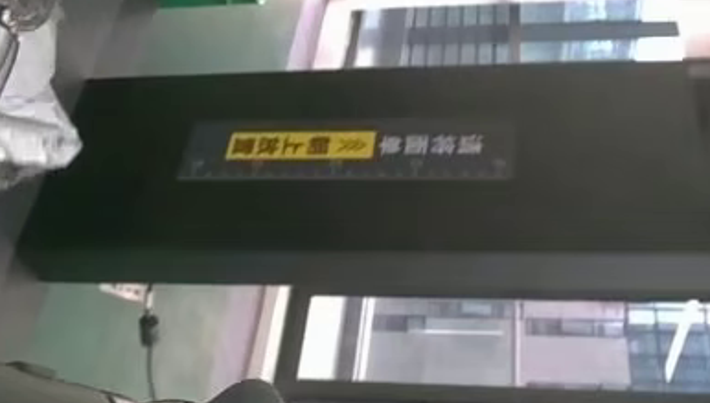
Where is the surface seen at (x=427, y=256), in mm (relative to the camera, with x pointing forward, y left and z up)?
(448, -41, -32)

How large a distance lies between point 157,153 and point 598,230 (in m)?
0.275

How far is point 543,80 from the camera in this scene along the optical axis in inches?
18.88

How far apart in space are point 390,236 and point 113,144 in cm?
20.4

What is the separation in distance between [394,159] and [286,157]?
6.8 cm

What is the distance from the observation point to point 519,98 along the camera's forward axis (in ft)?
1.560

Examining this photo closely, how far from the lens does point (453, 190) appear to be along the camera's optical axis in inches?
17.61

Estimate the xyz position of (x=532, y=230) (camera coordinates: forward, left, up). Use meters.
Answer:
(0.425, -0.096, -0.016)

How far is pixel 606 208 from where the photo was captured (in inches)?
16.61

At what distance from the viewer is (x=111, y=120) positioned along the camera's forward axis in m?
0.538

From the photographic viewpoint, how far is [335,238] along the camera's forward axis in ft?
1.460

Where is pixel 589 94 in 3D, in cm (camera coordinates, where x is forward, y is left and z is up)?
(46.5, -13.8, 6.2)

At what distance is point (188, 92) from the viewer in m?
0.542

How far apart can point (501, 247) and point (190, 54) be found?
1.469 feet

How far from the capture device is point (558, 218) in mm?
425

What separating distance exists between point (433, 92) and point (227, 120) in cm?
13.3

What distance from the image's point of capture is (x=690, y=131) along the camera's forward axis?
0.436 metres
